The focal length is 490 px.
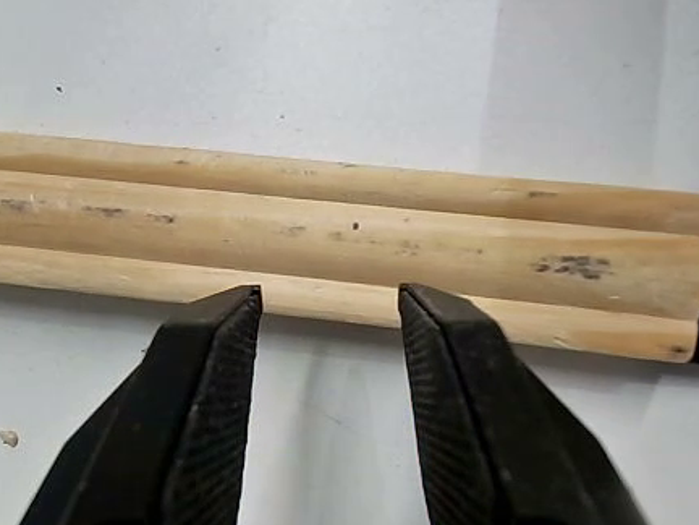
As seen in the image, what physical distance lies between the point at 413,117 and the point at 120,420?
0.323 feet

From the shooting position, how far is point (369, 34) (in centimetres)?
12.7

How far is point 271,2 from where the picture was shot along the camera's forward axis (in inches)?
5.01

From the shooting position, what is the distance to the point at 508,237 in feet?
0.357

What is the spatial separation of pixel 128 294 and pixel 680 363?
128 mm

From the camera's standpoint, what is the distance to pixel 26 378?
4.86 inches

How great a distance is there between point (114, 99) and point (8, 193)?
0.121 feet

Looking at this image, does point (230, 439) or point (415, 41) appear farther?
point (415, 41)

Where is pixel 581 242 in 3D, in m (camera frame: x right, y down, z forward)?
(0.050, -0.004, 0.109)

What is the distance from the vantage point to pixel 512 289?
0.109m

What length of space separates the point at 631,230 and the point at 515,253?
26mm

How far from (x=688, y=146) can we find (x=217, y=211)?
0.363ft

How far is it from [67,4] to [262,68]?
57mm

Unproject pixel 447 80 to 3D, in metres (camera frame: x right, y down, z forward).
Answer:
(0.024, -0.046, 0.126)

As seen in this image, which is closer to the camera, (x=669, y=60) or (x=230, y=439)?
(x=230, y=439)

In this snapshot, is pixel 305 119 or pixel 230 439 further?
pixel 305 119

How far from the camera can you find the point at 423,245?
0.355 feet

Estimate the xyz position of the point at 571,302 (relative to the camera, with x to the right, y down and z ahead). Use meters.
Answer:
(0.048, 0.009, 0.110)

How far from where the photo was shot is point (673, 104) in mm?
122

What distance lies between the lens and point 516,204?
11.1 centimetres

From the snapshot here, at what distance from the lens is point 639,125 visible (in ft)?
0.400
